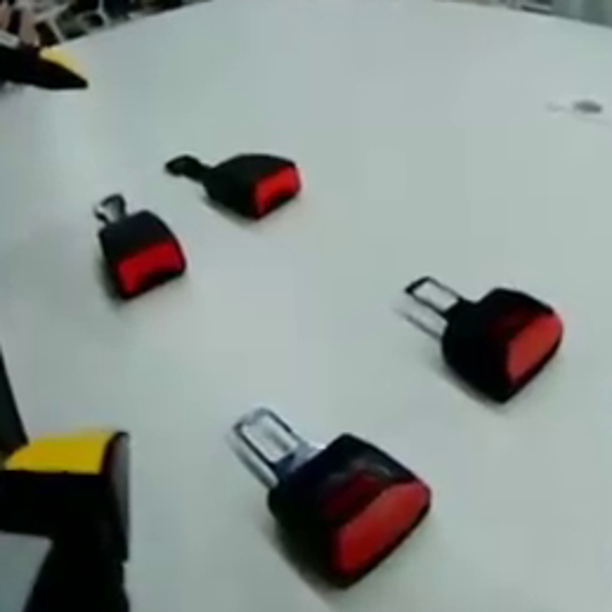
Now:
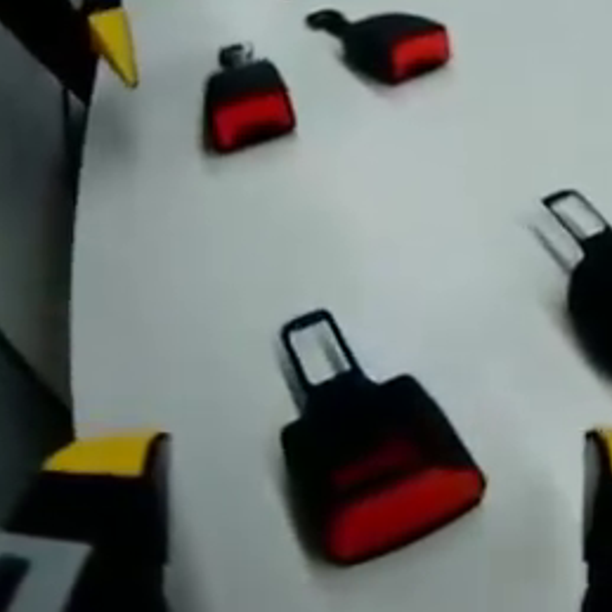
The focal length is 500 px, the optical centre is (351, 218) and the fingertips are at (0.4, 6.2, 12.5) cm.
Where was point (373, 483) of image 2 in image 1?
[354, 508]
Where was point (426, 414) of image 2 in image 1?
[371, 453]
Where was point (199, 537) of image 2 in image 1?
[226, 593]
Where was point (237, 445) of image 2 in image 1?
[231, 523]
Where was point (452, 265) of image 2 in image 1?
[347, 352]
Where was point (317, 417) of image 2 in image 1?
[291, 478]
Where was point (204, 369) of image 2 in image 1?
[177, 473]
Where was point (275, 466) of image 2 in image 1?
[268, 527]
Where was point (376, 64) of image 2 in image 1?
[241, 203]
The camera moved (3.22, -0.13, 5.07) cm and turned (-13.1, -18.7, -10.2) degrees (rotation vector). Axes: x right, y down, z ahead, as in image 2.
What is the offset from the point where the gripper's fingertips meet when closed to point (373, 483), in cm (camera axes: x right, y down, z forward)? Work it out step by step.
Same point in image 1: (354, 508)
Lens distortion: too large to triangulate
Estimated depth: about 11.7 cm
Right of the camera: about 0.6 cm
Down from the camera: about 6.9 cm
Offset = (right, down, depth) - fingertips = (0.6, 6.9, 11.7) - (0.4, 6.2, 12.5) = (0.2, 0.7, -0.8) cm
Is that point where the fingertips would close? yes
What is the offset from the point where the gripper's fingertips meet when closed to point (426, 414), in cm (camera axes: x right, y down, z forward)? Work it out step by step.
Same point in image 1: (371, 453)
Lens distortion: too large to triangulate
Estimated depth: about 13.2 cm
Right of the camera: about 2.1 cm
Down from the camera: about 5.5 cm
Offset = (right, down, depth) - fingertips = (2.1, 5.5, 13.2) - (0.4, 6.2, 12.5) = (1.7, -0.7, 0.7) cm
Is that point where the fingertips would close? maybe
